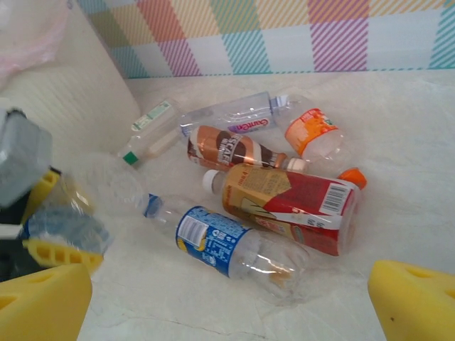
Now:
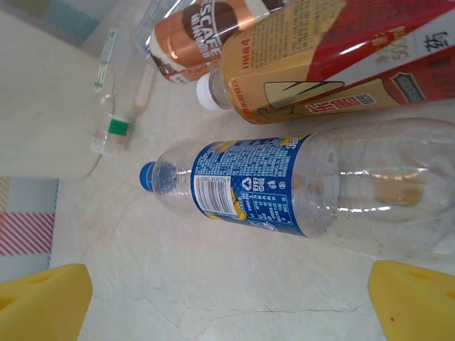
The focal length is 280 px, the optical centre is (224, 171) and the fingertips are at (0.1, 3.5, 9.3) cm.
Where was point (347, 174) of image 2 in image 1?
[260, 256]
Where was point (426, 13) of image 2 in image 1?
[311, 211]
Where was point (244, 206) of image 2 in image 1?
[207, 243]
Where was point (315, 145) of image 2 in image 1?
[254, 234]
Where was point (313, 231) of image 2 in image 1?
[234, 274]
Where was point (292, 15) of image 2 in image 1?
[270, 177]
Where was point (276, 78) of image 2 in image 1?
[250, 198]
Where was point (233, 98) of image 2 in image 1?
[224, 193]
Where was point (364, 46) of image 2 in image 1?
[289, 208]
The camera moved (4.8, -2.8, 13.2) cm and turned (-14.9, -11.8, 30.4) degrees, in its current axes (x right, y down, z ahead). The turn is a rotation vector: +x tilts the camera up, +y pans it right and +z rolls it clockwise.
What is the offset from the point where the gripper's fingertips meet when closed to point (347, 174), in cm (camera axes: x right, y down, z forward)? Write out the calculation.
In image 1: (260, 256)
Lens distortion: small
With the camera's turn undone = (260, 256) rotated by (14.9, 11.8, -30.4) degrees = (337, 141)
Shift in y = 141 − 174 = -33 px
Pixels from centre = 141 − 171 = -30 px
Depth = (focal length × move down − pixels from centre × move ahead) ÷ shift = (280 × (-2.8) − (-30) × 13.2) ÷ (-33) = (-784 − (-396)) ÷ (-33) = -388 ÷ (-33) = 11.8 cm
Right of the camera = (x − centre x) × depth ÷ focal length = (347 − 224) × 11.8 ÷ 280 = 5.2 cm
Down from the camera = (y − centre y) × depth ÷ focal length = (174 − 171) × 11.8 ÷ 280 = 0.1 cm
Offset = (right, down, depth) − fingertips = (5.2, 0.1, 11.8) − (0.1, 3.5, 9.3) = (5.1, -3.4, 2.5) cm
Is that point where the fingertips would close? no
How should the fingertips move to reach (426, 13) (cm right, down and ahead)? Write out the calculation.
In image 1: (311, 211)
Lens distortion: small
With the camera's turn undone = (311, 211) rotated by (14.9, 11.8, -30.4) degrees = (369, 70)
Shift in x = 369 − 426 = -57 px
Pixels from centre = 369 − 224 = 145 px
Depth = (focal length × move right − pixels from centre × move ahead) ÷ shift = (280 × 4.8 − 145 × 13.2) ÷ (-57) = (1344 − 1914) ÷ (-57) = -570 ÷ (-57) = 10.0 cm
Right of the camera = (x − centre x) × depth ÷ focal length = (426 − 224) × 10.0 ÷ 280 = 7.2 cm
Down from the camera = (y − centre y) × depth ÷ focal length = (13 − 171) × 10.0 ÷ 280 = -5.6 cm
Offset = (right, down, depth) − fingertips = (7.2, -5.6, 10.0) − (0.1, 3.5, 9.3) = (7.1, -9.1, 0.7) cm
Is that point where the fingertips would close? no
